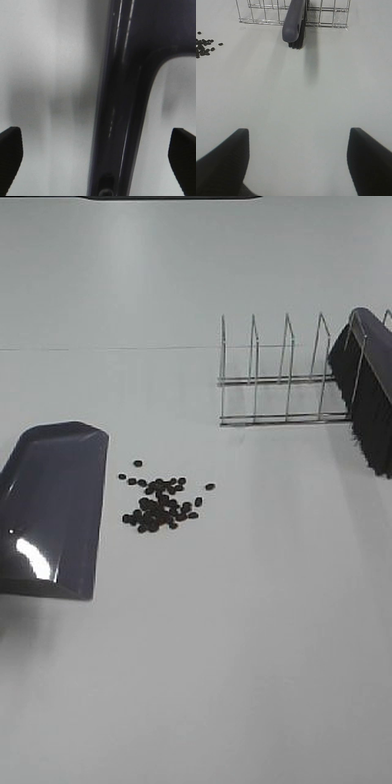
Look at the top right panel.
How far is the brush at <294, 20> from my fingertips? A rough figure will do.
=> 28 centimetres
